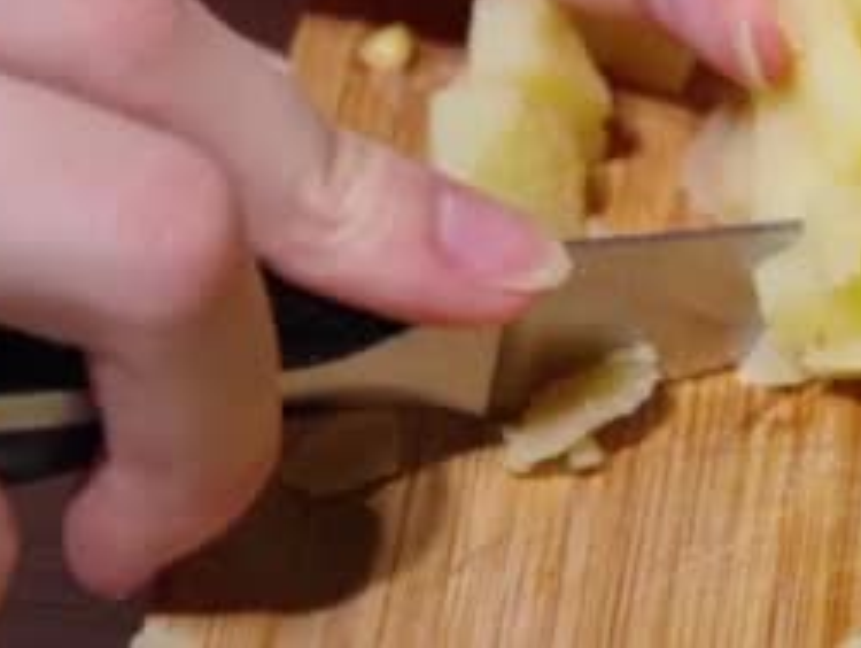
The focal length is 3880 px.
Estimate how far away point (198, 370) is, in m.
0.422
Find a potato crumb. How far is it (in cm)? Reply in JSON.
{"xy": [580, 408], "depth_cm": 47.0}
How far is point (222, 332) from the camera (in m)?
0.420
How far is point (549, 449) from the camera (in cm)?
46.7
